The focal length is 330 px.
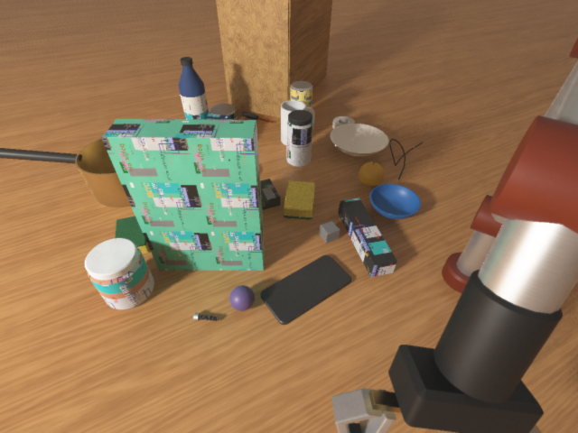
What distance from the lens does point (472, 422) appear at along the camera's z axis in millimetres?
225

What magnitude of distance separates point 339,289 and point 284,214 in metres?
0.214

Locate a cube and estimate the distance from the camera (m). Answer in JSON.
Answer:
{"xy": [329, 232], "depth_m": 0.665}

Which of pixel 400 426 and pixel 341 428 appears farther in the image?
pixel 400 426

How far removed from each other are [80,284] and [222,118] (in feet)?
1.765

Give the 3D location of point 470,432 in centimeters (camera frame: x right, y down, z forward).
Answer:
(12.5, 15.0, 22.9)

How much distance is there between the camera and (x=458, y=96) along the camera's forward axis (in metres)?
1.201

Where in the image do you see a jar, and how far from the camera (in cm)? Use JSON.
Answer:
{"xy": [299, 137], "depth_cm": 81.0}

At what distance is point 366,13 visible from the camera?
2.088 m

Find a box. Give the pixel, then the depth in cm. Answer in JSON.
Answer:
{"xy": [367, 238], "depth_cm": 64.2}

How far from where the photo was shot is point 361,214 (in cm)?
69.2

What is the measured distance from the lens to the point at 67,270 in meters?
0.629

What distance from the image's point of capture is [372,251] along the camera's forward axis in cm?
61.9

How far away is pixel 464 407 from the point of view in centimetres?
21.8

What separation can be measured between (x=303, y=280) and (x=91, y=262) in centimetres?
35.0

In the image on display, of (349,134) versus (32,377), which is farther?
(349,134)

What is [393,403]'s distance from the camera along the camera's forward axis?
246mm

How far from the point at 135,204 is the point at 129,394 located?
277mm

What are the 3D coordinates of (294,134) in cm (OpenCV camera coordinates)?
(1.4, -20.0, 80.8)

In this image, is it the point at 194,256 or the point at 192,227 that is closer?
the point at 192,227
